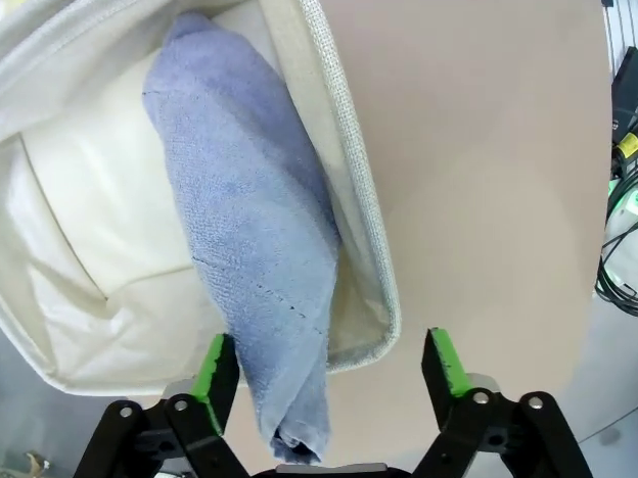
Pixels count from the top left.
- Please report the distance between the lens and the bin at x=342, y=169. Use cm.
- Approximately 15.5 centimeters.
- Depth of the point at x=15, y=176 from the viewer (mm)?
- 240 millimeters from the camera.
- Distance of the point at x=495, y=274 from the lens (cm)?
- That's 34.5 centimeters.
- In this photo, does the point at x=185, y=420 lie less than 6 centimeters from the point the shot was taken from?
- no
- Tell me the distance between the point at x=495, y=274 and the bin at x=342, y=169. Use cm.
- Roughly 26.2 centimeters in a straight line.
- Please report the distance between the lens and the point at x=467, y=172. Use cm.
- 29.1 centimeters or so.
